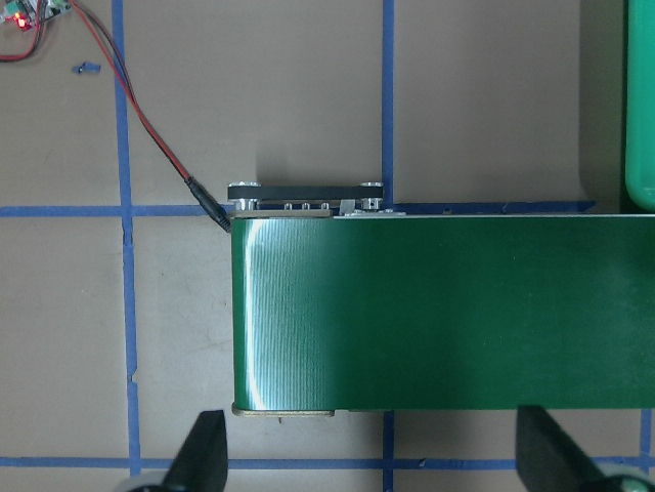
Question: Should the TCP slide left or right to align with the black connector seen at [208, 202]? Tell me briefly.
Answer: I'm going with left.

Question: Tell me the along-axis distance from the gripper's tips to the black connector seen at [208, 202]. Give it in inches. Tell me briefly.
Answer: The black connector seen at [208, 202]: 10.8 in.

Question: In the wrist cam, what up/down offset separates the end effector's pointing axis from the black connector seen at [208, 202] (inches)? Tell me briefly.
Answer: Approximately 2.7 in up.

